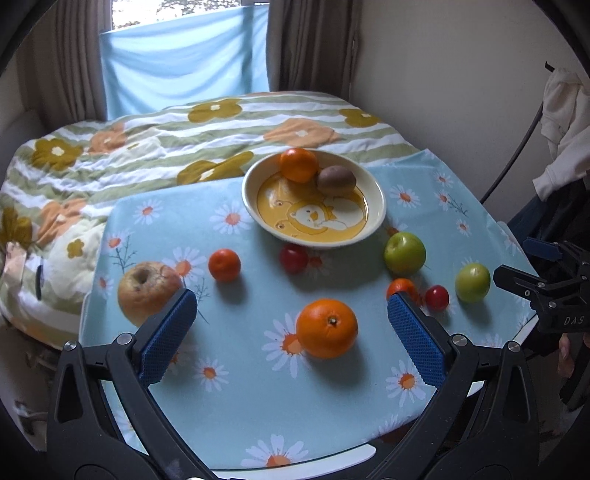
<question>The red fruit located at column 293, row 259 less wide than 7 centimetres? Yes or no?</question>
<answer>yes</answer>
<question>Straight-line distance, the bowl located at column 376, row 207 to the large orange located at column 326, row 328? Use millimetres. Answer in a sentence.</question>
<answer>The straight-line distance between the bowl located at column 376, row 207 and the large orange located at column 326, row 328 is 192 millimetres.</answer>
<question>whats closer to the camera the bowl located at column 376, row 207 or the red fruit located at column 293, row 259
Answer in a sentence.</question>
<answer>In the depth comparison of the bowl located at column 376, row 207 and the red fruit located at column 293, row 259, the closer one is the red fruit.</answer>
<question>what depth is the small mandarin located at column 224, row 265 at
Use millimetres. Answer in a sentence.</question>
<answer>From the lens, the small mandarin located at column 224, row 265 is about 227 millimetres away.</answer>
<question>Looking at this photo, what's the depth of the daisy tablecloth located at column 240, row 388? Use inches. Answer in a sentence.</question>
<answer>From the lens, the daisy tablecloth located at column 240, row 388 is about 6.7 inches away.</answer>
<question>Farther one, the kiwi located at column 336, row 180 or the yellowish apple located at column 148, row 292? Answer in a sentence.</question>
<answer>Between the kiwi located at column 336, row 180 and the yellowish apple located at column 148, row 292, the more distant from the lens is the kiwi.</answer>
